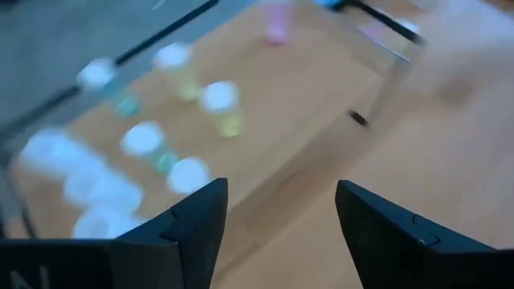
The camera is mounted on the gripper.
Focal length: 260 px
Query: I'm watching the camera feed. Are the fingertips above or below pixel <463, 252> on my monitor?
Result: above
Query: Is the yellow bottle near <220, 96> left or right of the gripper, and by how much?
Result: 43 mm left
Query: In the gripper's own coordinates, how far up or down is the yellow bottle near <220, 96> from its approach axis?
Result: 21 mm up
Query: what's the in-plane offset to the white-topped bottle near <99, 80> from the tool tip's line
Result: 158 mm left and 32 mm up
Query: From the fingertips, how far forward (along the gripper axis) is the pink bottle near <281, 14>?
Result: about 216 mm
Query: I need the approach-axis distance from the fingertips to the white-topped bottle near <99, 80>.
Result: about 146 mm
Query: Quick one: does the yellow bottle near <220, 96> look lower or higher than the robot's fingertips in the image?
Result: higher
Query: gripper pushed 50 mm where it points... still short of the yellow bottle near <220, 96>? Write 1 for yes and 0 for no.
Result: 1
